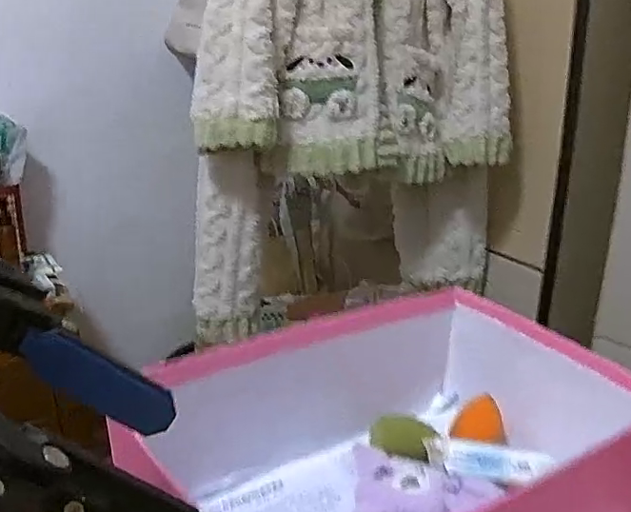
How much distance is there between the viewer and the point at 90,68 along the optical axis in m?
1.48

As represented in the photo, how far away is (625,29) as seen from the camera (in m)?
1.21

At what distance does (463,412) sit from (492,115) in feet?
2.62

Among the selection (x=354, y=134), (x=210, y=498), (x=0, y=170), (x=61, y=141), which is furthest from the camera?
(x=61, y=141)

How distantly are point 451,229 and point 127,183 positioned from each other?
74.8cm

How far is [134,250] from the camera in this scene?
1668 mm

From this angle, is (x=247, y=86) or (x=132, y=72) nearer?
(x=247, y=86)

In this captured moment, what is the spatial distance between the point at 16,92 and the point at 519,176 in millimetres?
1038

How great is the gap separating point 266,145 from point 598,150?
62.5cm

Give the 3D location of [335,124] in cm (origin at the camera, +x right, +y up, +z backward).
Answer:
(2.7, 20.7, -109.7)

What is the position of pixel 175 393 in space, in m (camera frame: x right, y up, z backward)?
(-0.086, -0.081, -0.423)

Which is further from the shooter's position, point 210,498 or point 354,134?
point 354,134

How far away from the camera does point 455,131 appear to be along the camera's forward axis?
1206mm

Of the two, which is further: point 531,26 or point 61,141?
point 61,141

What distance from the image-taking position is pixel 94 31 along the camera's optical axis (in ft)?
4.80

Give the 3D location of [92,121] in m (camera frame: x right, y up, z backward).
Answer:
(-0.492, 0.320, -1.523)

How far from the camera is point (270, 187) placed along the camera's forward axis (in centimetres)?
120.8

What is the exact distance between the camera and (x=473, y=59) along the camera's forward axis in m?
1.17

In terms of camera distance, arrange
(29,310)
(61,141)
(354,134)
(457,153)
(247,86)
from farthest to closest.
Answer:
(61,141) → (457,153) → (354,134) → (247,86) → (29,310)

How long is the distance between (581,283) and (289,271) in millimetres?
683

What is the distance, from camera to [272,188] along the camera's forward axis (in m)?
1.22

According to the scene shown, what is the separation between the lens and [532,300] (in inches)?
52.80

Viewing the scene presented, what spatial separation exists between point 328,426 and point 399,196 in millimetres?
905
